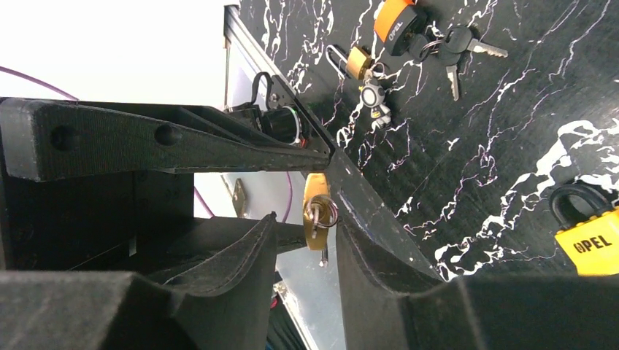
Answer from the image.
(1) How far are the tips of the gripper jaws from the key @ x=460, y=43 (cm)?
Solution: 21.8 cm
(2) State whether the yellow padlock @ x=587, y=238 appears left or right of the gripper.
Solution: Right
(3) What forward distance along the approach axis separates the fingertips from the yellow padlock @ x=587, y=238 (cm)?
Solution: 2.0 cm
